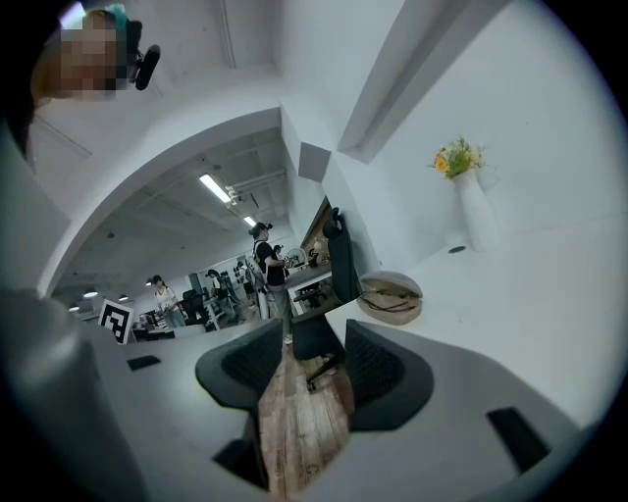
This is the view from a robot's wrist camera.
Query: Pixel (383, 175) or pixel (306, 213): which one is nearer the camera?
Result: That would be pixel (383, 175).
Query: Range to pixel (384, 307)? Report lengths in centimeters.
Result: I'd estimate 27 cm.
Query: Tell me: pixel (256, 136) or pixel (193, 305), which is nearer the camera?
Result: pixel (256, 136)
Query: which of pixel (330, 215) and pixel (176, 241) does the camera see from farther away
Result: Pixel (176, 241) is further away.
